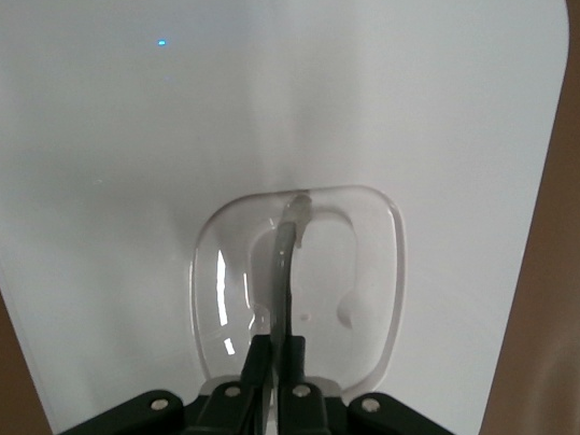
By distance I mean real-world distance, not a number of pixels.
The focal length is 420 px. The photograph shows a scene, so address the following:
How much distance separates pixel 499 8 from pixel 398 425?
182 millimetres

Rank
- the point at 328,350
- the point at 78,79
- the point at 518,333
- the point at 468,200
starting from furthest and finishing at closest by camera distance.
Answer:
the point at 518,333
the point at 468,200
the point at 328,350
the point at 78,79

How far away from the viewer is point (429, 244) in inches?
8.76

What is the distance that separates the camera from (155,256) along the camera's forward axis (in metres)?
0.182

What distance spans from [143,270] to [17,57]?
0.298ft

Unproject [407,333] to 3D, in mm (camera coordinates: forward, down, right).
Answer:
(226, 64, 65)

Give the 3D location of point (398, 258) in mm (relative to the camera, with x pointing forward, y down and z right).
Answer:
(216, 22, 57)

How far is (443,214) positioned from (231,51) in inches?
5.36

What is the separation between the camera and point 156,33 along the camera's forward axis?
0.150 m

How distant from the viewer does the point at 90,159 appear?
0.537ft

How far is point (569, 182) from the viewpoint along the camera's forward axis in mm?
406

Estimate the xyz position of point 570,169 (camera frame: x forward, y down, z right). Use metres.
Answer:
(0.402, -0.048, 0.279)

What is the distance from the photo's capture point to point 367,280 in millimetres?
207

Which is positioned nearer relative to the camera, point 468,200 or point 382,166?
point 382,166

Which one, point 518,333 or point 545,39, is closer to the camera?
point 545,39

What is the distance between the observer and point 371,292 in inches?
8.22

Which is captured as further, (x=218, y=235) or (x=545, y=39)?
(x=545, y=39)

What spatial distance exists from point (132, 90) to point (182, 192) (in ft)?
0.143

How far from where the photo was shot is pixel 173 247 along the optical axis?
0.599 ft

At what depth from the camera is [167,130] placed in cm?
16.6

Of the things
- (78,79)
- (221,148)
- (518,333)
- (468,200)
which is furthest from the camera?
(518,333)

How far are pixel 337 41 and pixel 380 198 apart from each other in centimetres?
7.7

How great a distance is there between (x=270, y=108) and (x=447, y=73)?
8.6cm
